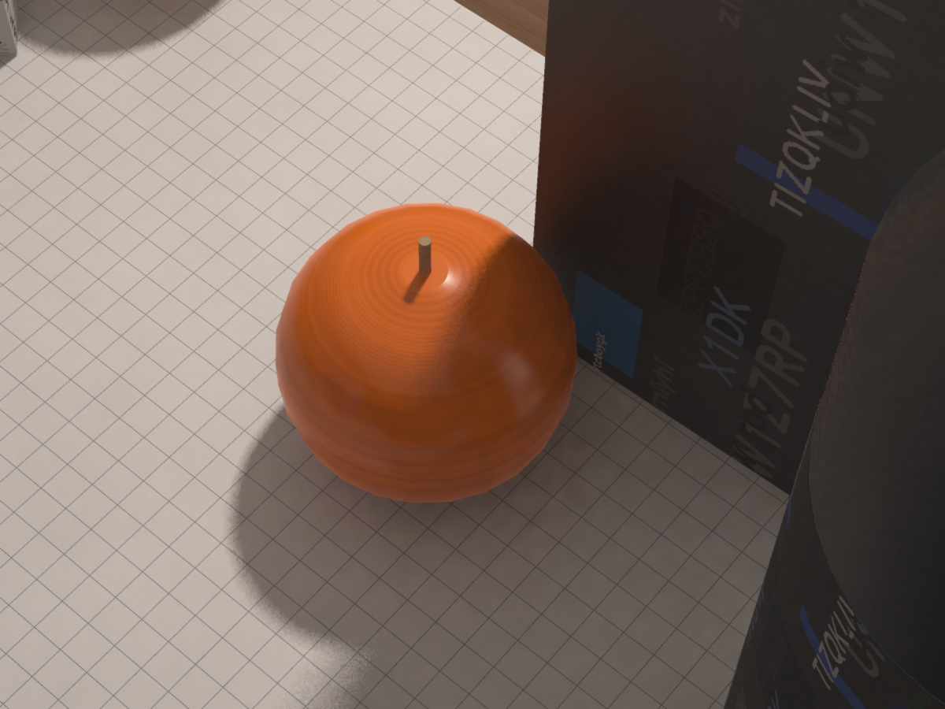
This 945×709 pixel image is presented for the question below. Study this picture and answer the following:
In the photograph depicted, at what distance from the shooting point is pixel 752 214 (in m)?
0.356

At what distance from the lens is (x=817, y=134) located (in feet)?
1.075

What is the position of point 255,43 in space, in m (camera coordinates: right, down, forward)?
(-0.057, -0.082, 0.491)

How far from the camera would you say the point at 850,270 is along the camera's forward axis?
0.348 meters

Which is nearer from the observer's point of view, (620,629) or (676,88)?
(676,88)

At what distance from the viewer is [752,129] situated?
1.111 feet

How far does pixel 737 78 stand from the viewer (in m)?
0.332

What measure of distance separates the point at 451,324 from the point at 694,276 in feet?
0.170

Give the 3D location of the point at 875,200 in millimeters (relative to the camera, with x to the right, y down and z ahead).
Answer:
(71, -27, 330)

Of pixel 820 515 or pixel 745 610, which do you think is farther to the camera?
pixel 745 610

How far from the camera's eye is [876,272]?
0.712 feet

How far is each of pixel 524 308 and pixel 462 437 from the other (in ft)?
0.096

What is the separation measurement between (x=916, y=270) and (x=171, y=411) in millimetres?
250

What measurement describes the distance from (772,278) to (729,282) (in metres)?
0.013

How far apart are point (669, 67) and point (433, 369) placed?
0.076m

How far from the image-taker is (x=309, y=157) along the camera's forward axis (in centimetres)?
47.0

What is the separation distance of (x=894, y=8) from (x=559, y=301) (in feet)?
0.379

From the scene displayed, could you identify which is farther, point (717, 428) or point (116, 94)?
point (116, 94)

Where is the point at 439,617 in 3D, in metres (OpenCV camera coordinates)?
(-0.007, 0.056, 0.400)

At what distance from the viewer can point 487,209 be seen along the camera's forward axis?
0.461 meters

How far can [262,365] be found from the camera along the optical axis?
435 millimetres

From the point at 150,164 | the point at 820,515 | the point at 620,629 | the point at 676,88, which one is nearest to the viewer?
the point at 820,515

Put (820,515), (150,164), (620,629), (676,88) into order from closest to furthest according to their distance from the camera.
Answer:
1. (820,515)
2. (676,88)
3. (620,629)
4. (150,164)
